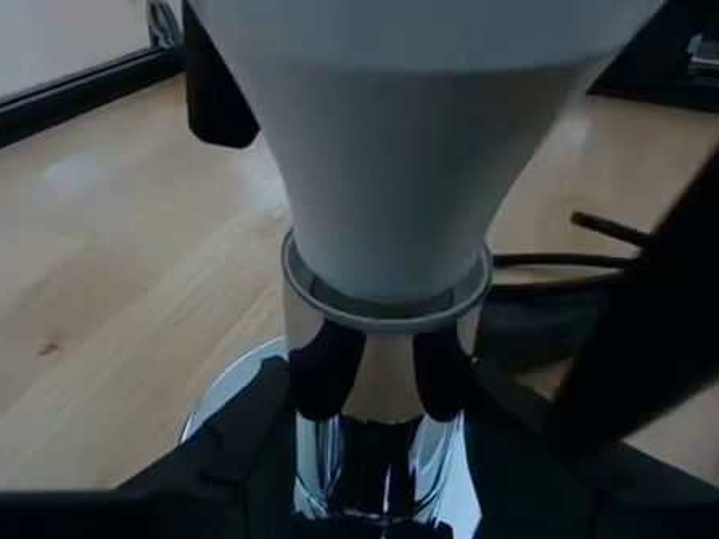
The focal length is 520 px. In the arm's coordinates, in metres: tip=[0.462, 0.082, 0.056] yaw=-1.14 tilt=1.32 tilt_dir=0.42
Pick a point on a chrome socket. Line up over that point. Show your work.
Chrome socket: pixel (367, 467)
Going straight down, the gripper lands at: (356, 535)
Error right in the picture: about -0.001 m
Error up in the picture: about -0.010 m (as if seen from straight overhead; perspective puts the point's pixel above the landing spot)
Picture right, in the arm's axes = (cos(yaw), sin(yaw)) = (cos(-1.14), sin(-1.14)) = (0.418, -0.909)
Picture up, in the arm's axes = (-sin(yaw), cos(yaw)) = (0.909, 0.418)
Move = error right * picture right + error up * picture up = -0.001 * (0.418, -0.909) + (-0.010) * (0.909, 0.418) = (-0.010, -0.003) m
New position = tip + move = (0.462, 0.082) + (-0.010, -0.003) = (0.452, 0.079) m
Distance to move = sqrt((-0.010)^2 + (-0.003)^2) = 0.010 m
Lined up to begin with (within 0.02 m)? 0.010 < 0.02, so yes
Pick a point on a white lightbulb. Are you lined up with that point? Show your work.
White lightbulb: pixel (386, 177)
Going straight down, the gripper lands at: (356, 535)
Error right in the picture: about -0.007 m (as if seen from straight overhead; perspective puts the point's pixel right of the landing spot)
Error up in the picture: about -0.018 m (as if seen from straight overhead; perspective puts the point's pixel above the landing spot)
Picture right, in the arm's axes = (cos(yaw), sin(yaw)) = (cos(-1.14), sin(-1.14)) = (0.418, -0.909)
Picture up, in the arm's axes = (-sin(yaw), cos(yaw)) = (0.909, 0.418)
Move = error right * picture right + error up * picture up = -0.007 * (0.418, -0.909) + (-0.018) * (0.909, 0.418) = (-0.019, -0.001) m
New position = tip + move = (0.462, 0.082) + (-0.019, -0.001) = (0.443, 0.081) m
Distance to move = sqrt((-0.019)^2 + (-0.001)^2) = 0.019 m
Lined up (within 0.02 m)? 0.019 < 0.02, so yes
